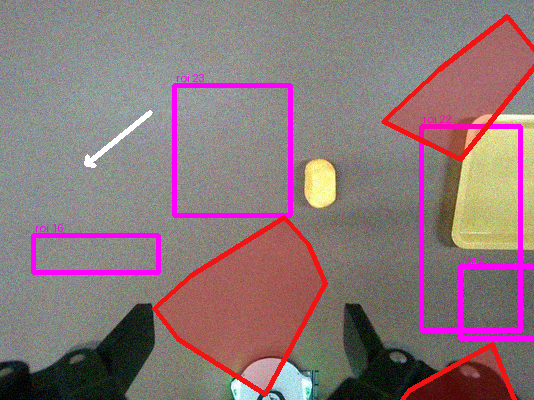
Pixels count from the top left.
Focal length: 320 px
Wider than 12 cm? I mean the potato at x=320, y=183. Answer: no
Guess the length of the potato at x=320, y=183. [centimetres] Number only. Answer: 9.3
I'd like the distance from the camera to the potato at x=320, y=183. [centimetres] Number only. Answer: 59.8
